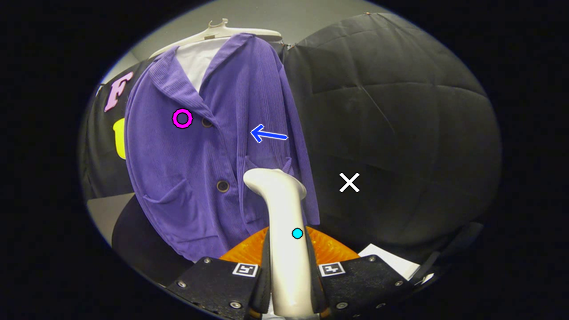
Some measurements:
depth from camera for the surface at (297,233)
104 millimetres.
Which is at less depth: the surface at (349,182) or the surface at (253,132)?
The surface at (253,132).
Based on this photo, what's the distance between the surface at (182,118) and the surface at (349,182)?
680 millimetres.
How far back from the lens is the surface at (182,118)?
187 millimetres.
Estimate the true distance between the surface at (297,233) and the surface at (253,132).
196 millimetres.
